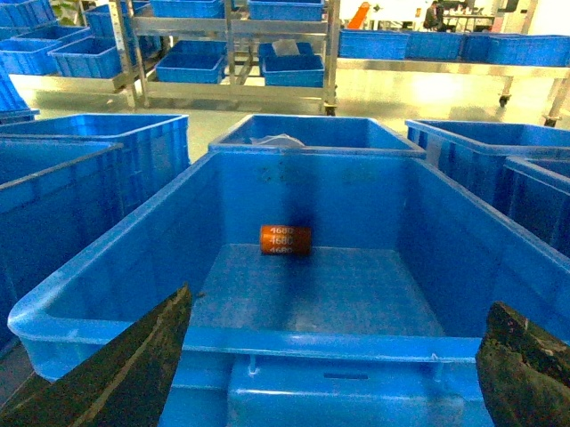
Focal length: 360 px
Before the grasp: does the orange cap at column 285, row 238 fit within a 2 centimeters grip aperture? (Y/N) N
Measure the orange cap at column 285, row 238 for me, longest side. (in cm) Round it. 8 centimeters
